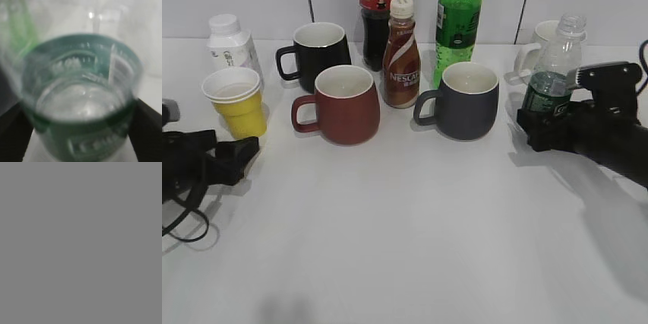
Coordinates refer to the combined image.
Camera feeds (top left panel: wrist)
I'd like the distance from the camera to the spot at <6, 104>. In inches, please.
Estimated at 5.5 in.
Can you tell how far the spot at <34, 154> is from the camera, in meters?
Maybe 0.124 m.
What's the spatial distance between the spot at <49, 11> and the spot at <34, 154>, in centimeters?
My estimate is 24.5 cm.
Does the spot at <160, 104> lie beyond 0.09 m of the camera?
Yes.
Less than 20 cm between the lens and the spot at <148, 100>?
Yes.
